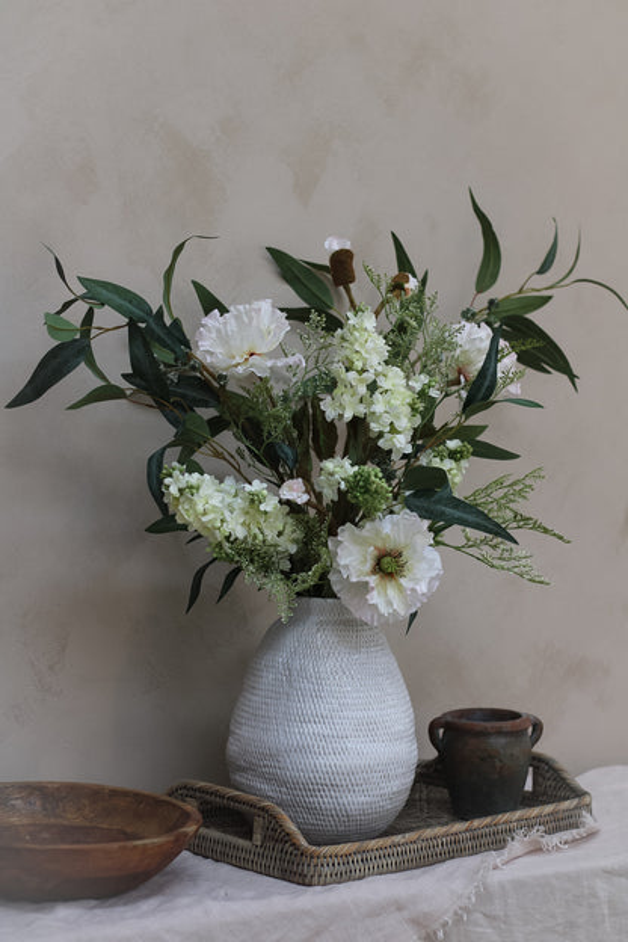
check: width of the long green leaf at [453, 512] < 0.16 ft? Yep.
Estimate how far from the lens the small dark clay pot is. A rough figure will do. Roughly 6 ft.
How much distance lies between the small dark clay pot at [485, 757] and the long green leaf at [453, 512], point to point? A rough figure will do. Roughly 1 ft.
